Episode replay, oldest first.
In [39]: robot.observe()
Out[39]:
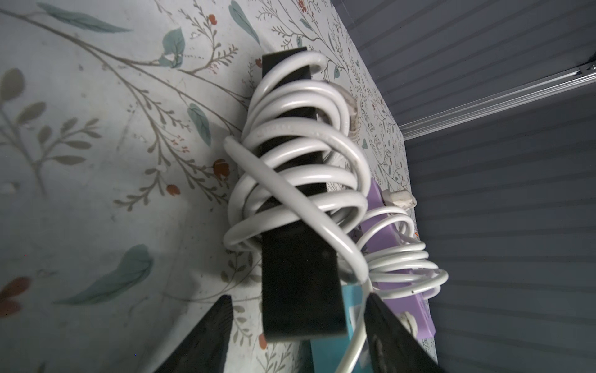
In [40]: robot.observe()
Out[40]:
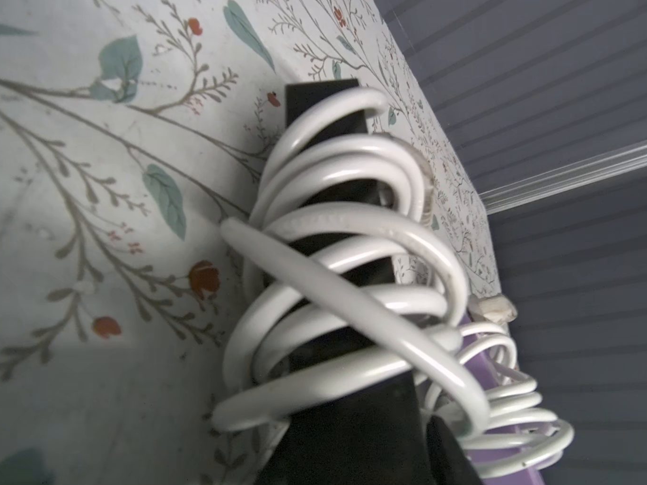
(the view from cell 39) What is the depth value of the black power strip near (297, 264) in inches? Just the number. 3.2
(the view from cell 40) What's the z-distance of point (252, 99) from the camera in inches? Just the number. 6.0
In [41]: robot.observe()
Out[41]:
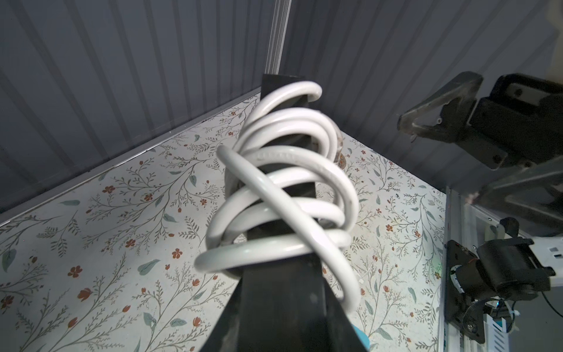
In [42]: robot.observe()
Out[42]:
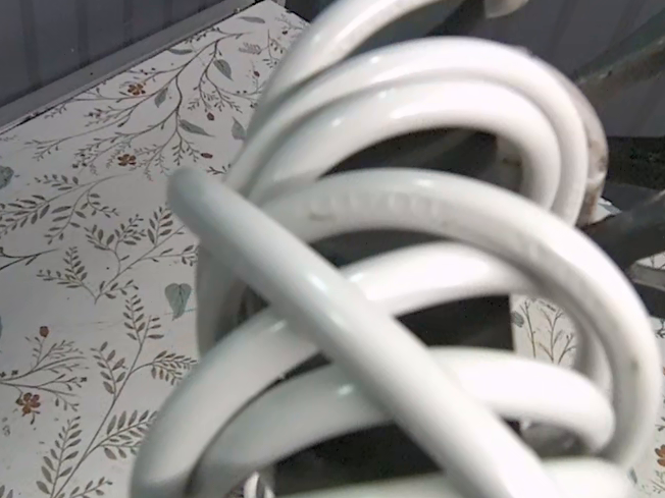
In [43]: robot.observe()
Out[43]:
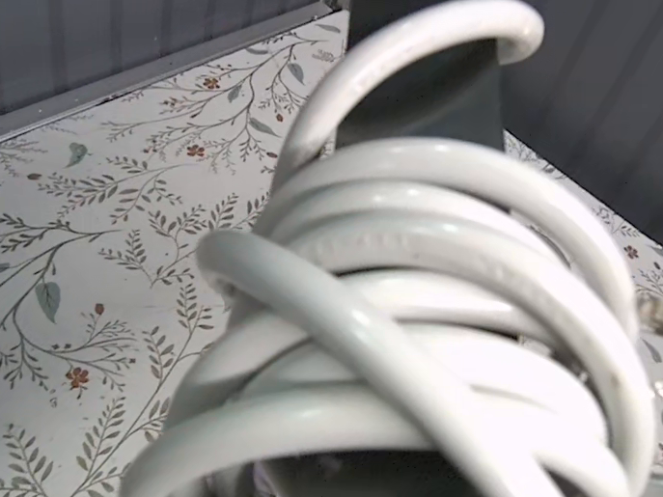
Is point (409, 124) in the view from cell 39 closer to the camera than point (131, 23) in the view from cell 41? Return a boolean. False
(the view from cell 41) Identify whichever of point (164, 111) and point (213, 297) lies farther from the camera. point (164, 111)
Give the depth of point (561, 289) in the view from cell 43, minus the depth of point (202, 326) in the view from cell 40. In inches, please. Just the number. -1.1
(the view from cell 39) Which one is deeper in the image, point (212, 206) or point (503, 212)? point (503, 212)
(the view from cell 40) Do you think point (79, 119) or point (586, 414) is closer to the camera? point (79, 119)
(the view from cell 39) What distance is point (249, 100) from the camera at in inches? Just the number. 6.0
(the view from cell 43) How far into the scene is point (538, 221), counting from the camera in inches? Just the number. 3.5
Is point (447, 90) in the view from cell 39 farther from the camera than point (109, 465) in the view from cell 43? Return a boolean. True
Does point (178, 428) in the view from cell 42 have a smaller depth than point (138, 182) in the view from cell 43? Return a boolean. True
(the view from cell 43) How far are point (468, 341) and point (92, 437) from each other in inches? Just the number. 14.5
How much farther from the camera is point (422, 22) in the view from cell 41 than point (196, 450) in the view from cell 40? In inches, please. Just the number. 15.2
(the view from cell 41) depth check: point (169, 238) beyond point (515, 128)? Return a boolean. True
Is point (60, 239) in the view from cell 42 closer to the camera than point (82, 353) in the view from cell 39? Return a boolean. False
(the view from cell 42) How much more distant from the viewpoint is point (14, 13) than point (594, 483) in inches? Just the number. 20.3
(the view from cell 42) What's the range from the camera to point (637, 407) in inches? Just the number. 3.3
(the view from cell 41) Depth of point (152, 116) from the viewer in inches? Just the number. 19.1
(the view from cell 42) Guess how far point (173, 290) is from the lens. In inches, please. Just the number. 20.1
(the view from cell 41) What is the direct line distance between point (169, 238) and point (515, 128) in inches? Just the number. 18.8
